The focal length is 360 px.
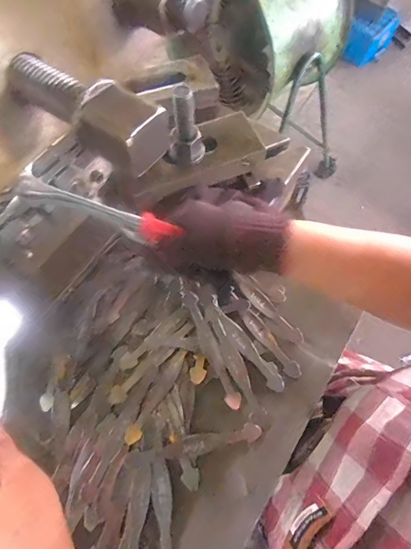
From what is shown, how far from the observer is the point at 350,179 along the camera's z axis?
158.7 centimetres

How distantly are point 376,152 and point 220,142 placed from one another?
4.213 ft

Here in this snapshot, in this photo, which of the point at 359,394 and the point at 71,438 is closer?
the point at 359,394

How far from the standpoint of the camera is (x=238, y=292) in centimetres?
47.8

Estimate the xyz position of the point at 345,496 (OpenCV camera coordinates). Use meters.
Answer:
(0.097, 0.153, 0.256)

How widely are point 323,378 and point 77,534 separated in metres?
0.303

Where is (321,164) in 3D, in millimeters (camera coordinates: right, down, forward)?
(516, -492, 1572)

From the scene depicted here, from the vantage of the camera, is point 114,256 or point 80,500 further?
point 114,256

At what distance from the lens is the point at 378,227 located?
1.642 metres

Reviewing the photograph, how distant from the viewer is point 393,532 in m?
0.216

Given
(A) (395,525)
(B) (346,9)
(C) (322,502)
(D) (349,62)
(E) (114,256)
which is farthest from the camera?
(D) (349,62)

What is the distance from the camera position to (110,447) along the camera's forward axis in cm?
40.9

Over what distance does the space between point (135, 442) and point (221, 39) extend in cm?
100.5

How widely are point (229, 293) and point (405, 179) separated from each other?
1.418m

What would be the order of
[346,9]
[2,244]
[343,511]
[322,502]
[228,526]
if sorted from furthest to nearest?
[346,9]
[2,244]
[228,526]
[322,502]
[343,511]

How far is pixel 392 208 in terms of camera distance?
158.7 centimetres

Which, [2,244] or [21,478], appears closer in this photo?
[21,478]

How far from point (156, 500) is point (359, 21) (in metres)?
2.212

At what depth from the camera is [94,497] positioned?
39.0 cm

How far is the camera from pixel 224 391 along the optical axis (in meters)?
0.429

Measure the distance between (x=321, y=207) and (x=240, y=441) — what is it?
143.0 cm

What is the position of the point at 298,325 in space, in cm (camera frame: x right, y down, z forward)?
(11.8, 6.4, 45.9)

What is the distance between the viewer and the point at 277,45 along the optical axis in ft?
2.903
